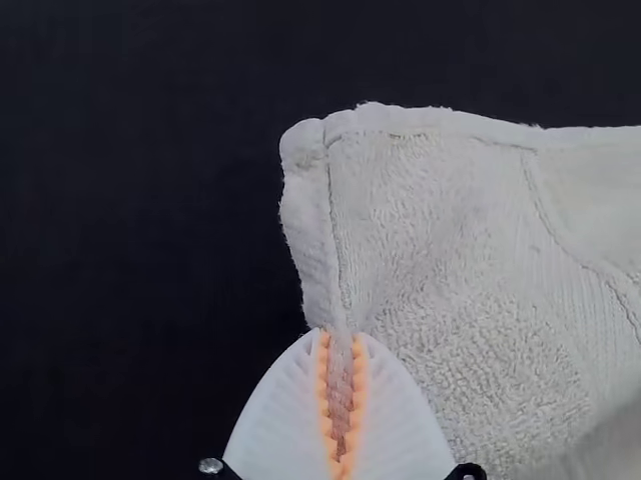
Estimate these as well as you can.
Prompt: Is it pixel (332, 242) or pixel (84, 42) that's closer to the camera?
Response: Closer: pixel (332, 242)

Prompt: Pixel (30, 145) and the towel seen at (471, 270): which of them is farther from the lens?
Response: Pixel (30, 145) is further away.

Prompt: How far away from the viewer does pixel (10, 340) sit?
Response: I'd estimate 16.7 cm.

